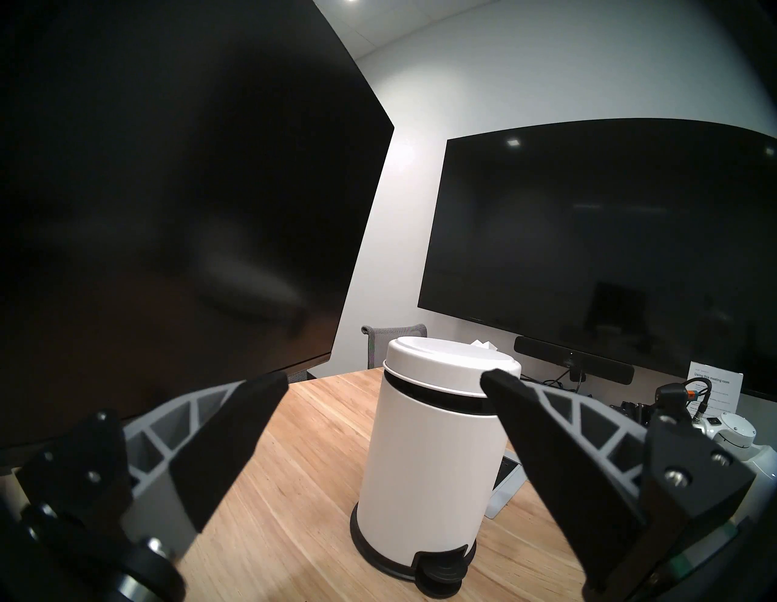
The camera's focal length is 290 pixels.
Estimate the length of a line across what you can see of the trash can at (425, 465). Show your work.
True size ≈ 15.1 cm
Edges: (368, 453), (495, 480)
Size in the image = √((495 - 368)² + (480 - 453)²) = 130 px
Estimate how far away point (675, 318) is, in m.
0.867
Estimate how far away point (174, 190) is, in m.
0.165
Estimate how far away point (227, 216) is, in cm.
20.7
